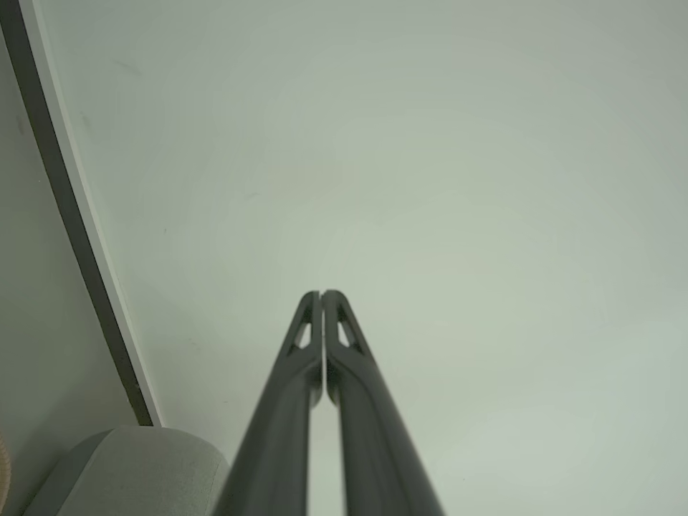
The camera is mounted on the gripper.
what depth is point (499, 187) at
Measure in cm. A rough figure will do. Its depth is about 64 cm.
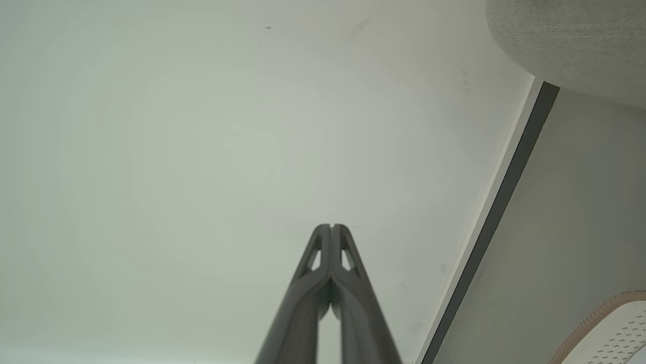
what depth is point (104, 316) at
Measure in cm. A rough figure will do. Its depth is about 83 cm.
